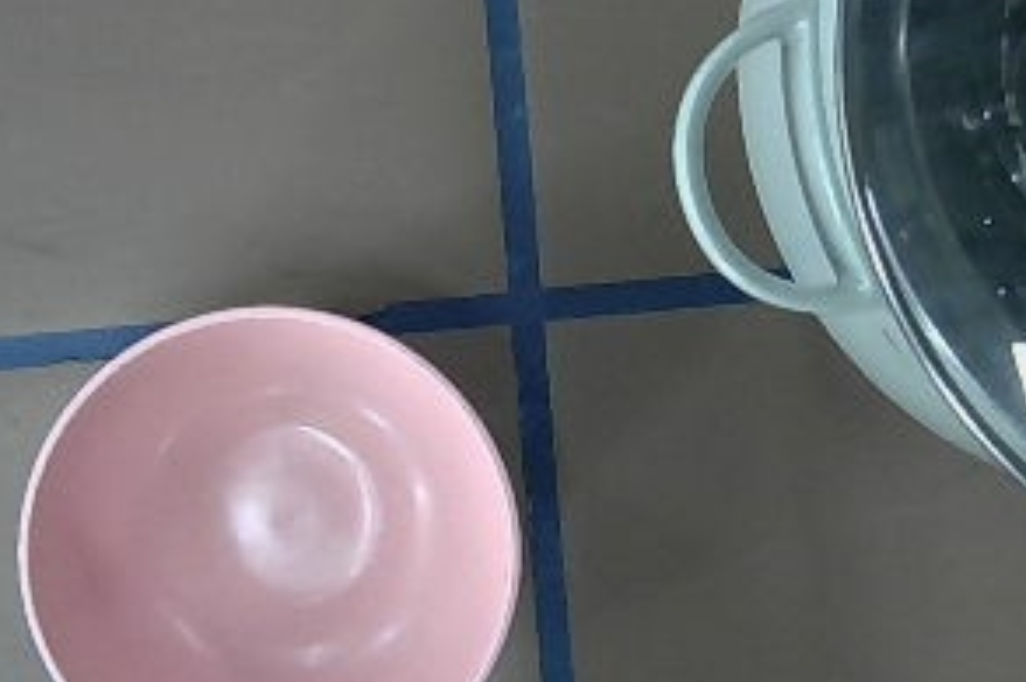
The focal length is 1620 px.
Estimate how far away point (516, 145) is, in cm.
48.0
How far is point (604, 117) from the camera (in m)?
0.479
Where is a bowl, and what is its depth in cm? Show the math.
Position in the image: (271, 550)
Edge pixels: (19, 554), (520, 554)
Size in the image = 520 - 19 = 501 px
Real size ≈ 13.4 cm
Depth = focal length * real size / size in the image = 1620 * 13.4 / 501 = 43.3 cm
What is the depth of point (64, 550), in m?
0.447
